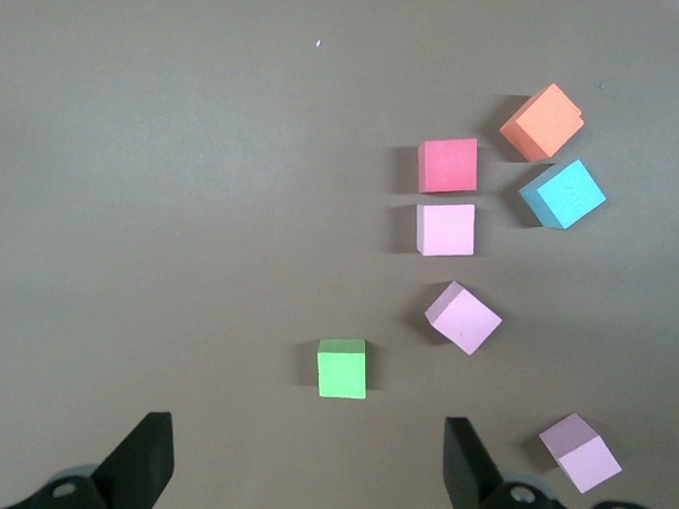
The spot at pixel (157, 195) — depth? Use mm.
around 613 mm

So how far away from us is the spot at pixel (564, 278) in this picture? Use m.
around 0.614 m

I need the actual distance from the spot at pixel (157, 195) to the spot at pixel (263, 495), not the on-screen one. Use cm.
around 45.4 cm

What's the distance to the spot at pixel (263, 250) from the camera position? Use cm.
around 61.9 cm

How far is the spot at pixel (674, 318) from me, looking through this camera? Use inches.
around 24.2 in

